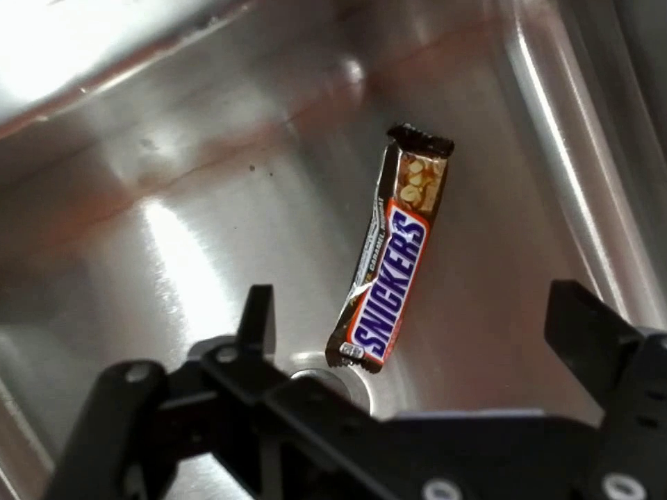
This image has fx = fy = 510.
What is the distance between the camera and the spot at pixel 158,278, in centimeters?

The spot at pixel 158,278 sits about 28.1 centimeters away.

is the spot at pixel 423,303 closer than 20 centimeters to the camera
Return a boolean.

False

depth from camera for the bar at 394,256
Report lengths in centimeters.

24.7 centimeters.

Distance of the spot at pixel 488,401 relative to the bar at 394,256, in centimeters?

Looks like 10.6 centimeters.

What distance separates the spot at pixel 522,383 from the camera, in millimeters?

Close to 282 millimeters.

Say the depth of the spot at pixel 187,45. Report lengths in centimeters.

Depth: 15.1 centimeters.

